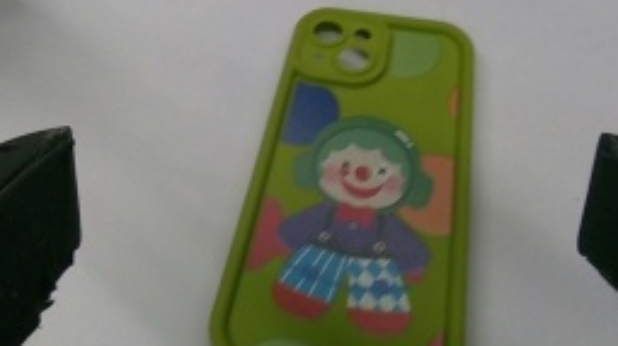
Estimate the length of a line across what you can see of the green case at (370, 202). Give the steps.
Actual size: about 7.4 cm
Endpoints: (245, 199), (465, 206)
Size in pixels = sqrt((465 - 245)^2 + (206 - 199)^2) = 220 px
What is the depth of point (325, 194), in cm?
18.3
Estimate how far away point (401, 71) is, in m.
0.21
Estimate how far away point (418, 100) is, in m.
0.20
